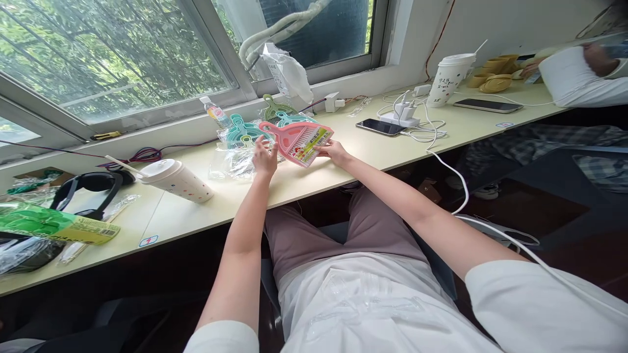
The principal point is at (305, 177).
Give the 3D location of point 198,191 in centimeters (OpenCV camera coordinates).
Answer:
(-27.0, 4.6, 39.5)

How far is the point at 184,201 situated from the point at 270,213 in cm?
29.0

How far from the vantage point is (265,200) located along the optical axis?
351 mm

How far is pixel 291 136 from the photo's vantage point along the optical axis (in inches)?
17.52

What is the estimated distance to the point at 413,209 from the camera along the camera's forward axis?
0.255m

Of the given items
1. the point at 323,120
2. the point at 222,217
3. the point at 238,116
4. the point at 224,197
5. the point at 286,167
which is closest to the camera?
the point at 222,217

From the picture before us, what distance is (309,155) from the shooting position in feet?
1.426

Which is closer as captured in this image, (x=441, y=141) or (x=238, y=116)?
(x=441, y=141)

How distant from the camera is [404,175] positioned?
1.074 m

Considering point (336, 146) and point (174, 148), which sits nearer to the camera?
point (336, 146)

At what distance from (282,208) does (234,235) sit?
0.350 m

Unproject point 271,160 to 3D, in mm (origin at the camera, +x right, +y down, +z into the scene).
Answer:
(-86, -57, 399)

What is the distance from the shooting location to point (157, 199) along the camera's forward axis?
0.480 metres

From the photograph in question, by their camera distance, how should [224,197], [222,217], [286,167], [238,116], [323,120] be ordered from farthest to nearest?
[323,120]
[238,116]
[286,167]
[224,197]
[222,217]

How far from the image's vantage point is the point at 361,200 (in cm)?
56.0

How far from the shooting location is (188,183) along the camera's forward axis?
0.361m

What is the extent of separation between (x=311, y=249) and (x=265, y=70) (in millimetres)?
1090

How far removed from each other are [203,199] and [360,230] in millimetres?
469

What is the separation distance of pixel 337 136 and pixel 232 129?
0.451 m

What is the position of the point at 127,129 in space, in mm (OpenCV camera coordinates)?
(-749, -266, 655)

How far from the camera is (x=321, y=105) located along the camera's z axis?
0.774 metres

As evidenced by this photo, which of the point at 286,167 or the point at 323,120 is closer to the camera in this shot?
the point at 286,167

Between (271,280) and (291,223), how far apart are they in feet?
0.667
